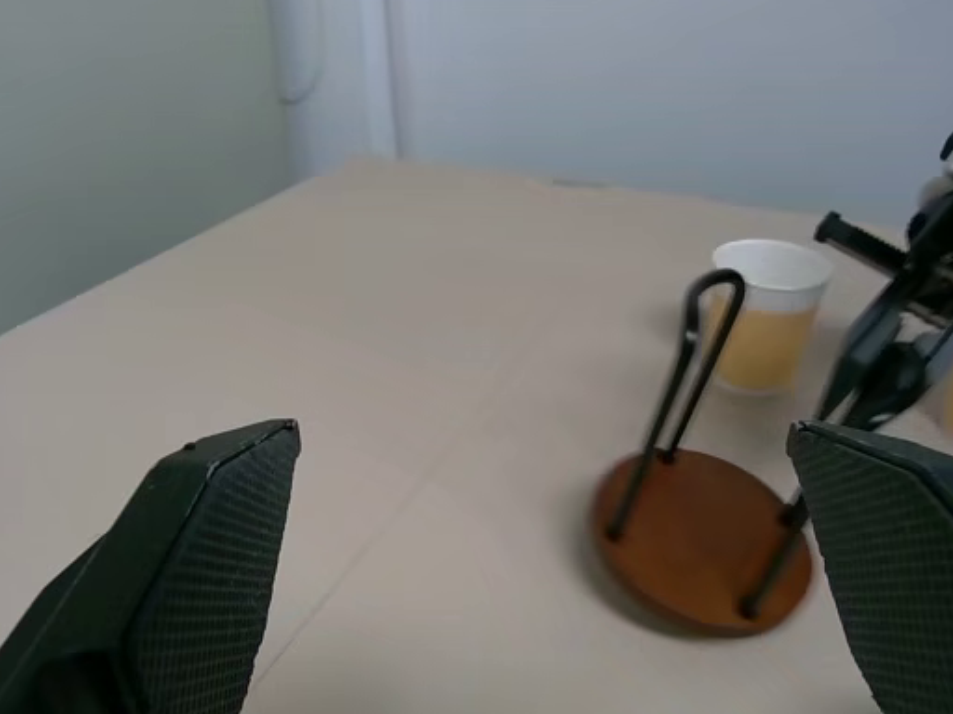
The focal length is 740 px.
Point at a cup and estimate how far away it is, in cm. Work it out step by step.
Pixel: (788, 274)
Opposite edges: (772, 240), (772, 393)
Size in the image = 393 − 240 = 153 px
Real size ≈ 9.3 cm
Depth = focal length × real size ÷ size in the image = 740 × 9.3 ÷ 153 = 45.0 cm
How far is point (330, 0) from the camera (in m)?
0.913
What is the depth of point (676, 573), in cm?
31.2
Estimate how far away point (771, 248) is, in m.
0.445
